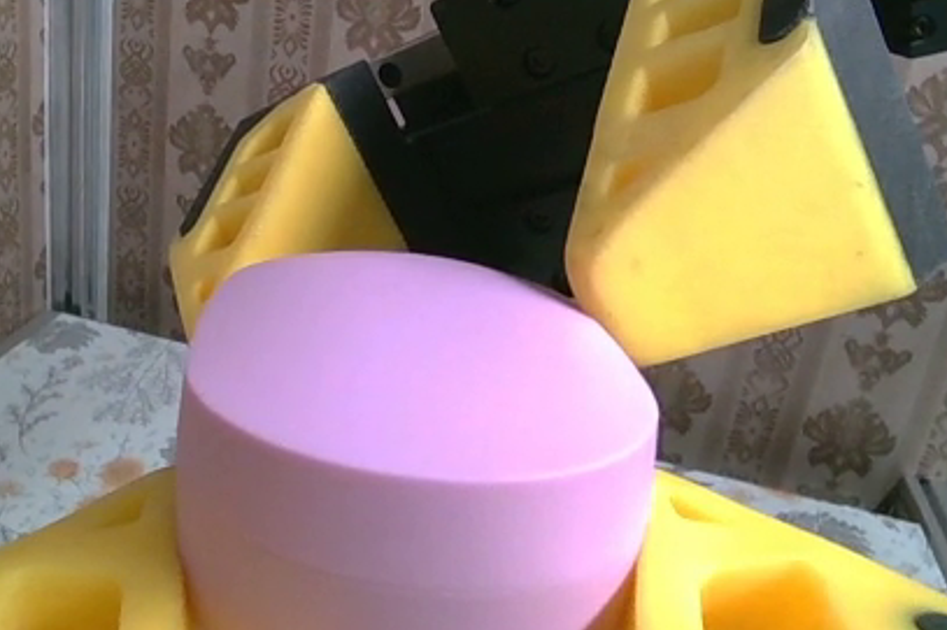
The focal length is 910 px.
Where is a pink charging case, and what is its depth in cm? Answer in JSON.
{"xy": [415, 477], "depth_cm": 6.3}
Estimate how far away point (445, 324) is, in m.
0.083
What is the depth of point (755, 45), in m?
0.101
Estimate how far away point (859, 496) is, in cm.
72.3
